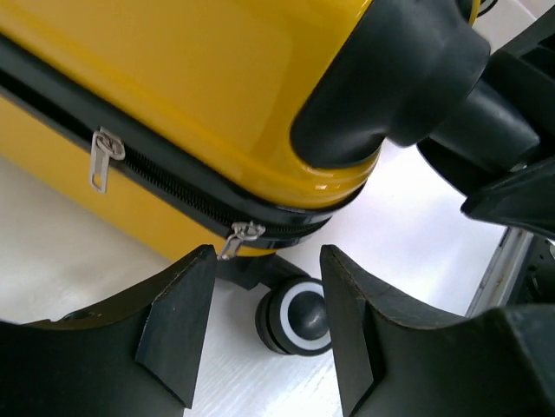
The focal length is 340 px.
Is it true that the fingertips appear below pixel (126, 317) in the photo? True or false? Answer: false
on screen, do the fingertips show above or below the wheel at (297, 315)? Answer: above
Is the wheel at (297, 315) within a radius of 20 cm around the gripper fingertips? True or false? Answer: true
